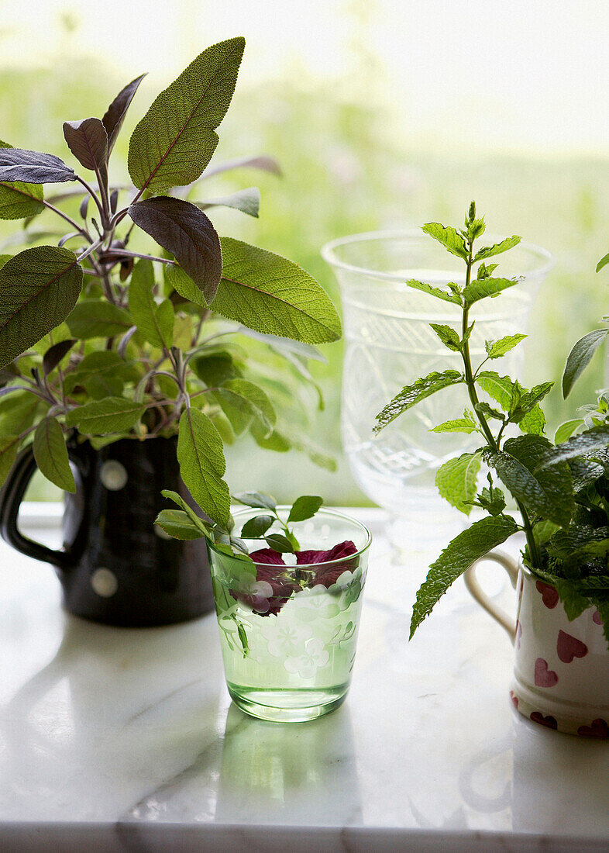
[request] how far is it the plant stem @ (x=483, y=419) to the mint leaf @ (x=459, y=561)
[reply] 6.4 centimeters
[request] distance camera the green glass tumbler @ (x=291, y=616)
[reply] 58.5 centimeters
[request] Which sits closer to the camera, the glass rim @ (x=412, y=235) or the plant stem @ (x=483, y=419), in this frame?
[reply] the plant stem
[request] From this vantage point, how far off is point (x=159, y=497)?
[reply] 66.1 centimeters
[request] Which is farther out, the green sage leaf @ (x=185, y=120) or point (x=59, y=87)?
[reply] point (x=59, y=87)
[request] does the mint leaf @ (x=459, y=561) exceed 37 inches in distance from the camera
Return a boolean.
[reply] false
